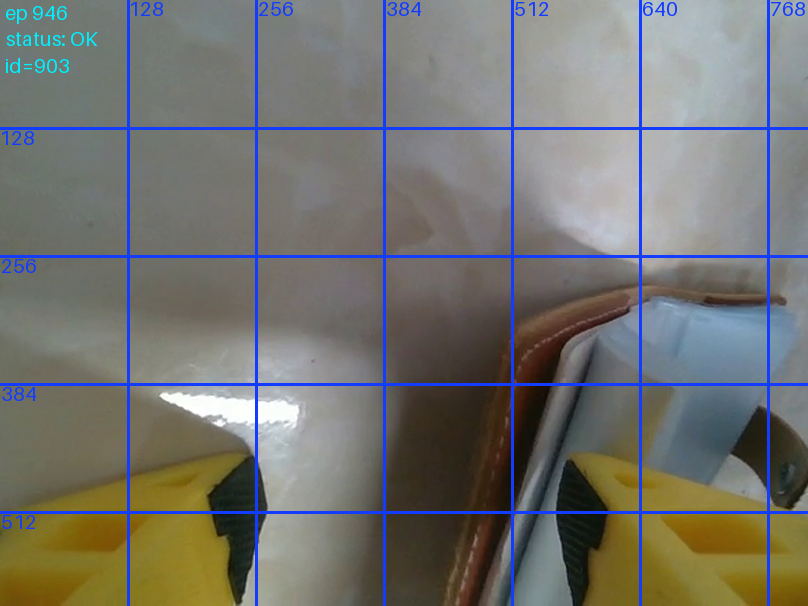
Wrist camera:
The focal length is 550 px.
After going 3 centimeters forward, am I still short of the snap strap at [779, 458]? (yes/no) yes
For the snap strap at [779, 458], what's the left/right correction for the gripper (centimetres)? right by 11.6 centimeters
